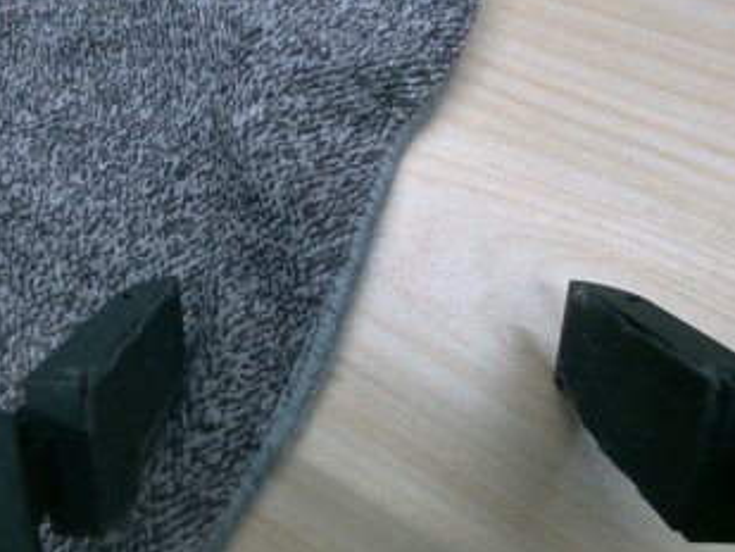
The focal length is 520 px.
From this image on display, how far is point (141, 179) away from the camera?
101mm

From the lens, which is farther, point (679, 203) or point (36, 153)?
point (679, 203)

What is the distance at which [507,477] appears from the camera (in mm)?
100

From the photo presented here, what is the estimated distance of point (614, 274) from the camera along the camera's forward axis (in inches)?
4.63

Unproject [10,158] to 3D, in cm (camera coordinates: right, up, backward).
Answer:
(-7.5, 2.5, -10.3)

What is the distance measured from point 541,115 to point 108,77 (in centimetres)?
10.6

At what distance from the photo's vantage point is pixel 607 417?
3.11 inches

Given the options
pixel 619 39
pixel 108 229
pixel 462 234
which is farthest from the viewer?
pixel 619 39

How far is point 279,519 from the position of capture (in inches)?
3.69

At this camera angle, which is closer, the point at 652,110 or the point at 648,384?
the point at 648,384

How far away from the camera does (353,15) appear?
12.3cm

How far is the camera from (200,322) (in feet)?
0.297

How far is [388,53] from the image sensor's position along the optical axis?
0.117m

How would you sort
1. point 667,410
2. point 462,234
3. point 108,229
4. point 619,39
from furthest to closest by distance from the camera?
point 619,39 → point 462,234 → point 108,229 → point 667,410

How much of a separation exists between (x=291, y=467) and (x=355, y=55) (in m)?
0.089

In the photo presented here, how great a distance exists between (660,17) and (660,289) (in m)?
0.083

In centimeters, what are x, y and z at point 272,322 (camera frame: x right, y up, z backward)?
(-1.7, -0.8, -9.1)

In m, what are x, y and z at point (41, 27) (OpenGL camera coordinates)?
(-0.084, 0.064, -0.126)

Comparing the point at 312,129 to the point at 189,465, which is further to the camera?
the point at 312,129

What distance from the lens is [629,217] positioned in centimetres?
12.4

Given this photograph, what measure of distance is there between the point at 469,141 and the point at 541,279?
0.126ft

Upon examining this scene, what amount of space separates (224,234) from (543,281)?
69 mm

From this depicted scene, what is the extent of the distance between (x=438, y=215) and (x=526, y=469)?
5.6 centimetres
